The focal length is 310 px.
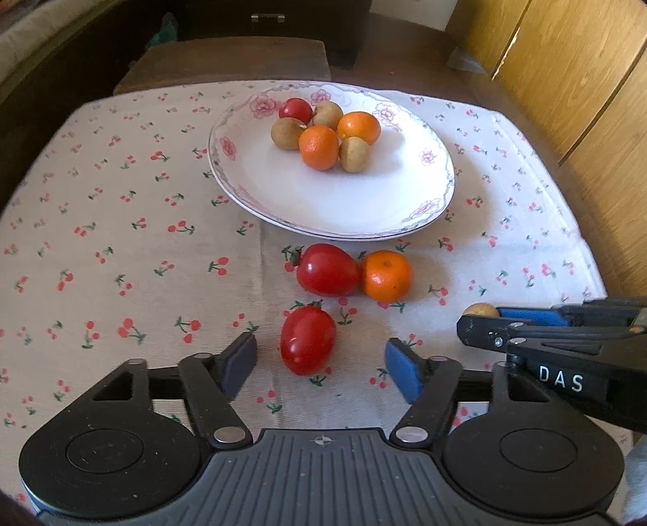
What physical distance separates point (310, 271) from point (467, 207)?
0.163 m

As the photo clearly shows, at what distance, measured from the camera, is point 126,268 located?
0.173 metres

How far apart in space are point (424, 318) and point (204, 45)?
46.5 cm

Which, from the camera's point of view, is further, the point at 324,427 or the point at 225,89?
the point at 225,89

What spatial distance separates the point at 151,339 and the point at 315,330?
3.80 inches

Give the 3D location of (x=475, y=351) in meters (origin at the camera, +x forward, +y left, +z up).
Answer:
(0.183, -0.101, -0.058)

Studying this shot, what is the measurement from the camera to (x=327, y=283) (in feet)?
0.566

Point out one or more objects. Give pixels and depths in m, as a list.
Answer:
- white flowered plate (324, 200): 0.220 m
- orange (386, 275): 0.175 m

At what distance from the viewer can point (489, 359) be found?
18.1 centimetres

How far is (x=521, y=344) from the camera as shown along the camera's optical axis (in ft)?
0.330

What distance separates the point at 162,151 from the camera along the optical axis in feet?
0.770

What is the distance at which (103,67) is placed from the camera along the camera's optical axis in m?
0.355

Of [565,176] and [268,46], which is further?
[565,176]

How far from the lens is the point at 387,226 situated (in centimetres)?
20.4

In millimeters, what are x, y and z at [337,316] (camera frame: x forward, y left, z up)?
(183, -8, -32)

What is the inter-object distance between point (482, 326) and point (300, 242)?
12.6 cm

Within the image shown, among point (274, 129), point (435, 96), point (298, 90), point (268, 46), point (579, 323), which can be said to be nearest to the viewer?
point (579, 323)

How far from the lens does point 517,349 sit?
0.330 feet
